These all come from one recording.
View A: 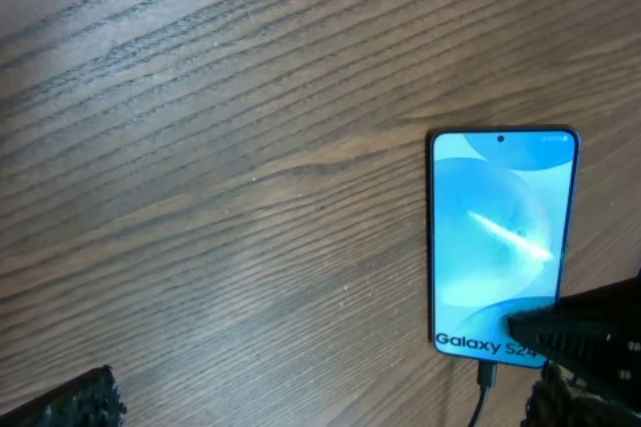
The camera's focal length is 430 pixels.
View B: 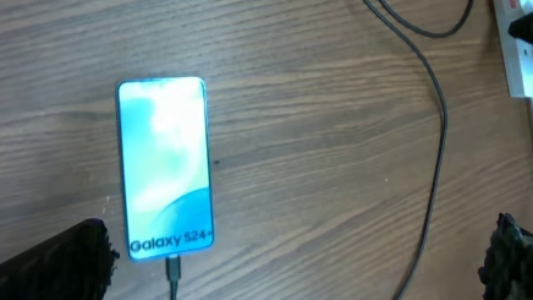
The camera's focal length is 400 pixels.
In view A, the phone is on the right.
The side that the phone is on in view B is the left.
